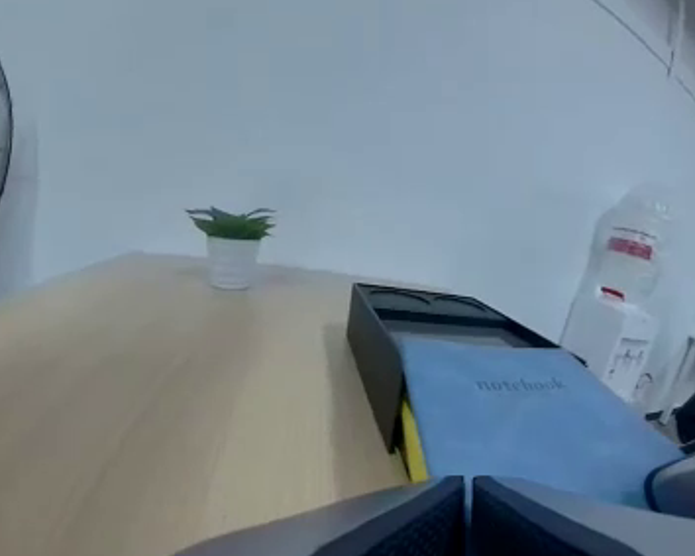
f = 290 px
The surface at <621, 109> is at a depth of 0.840 m.
Of the surface at <401, 140> and the surface at <401, 350>, the more distant from the viewpoint is the surface at <401, 140>.
From the viewpoint of this photo, the surface at <666, 470> is 0.059 m away.
Measured point to point, the surface at <621, 109> and the surface at <666, 470> are 1.492 m apart.
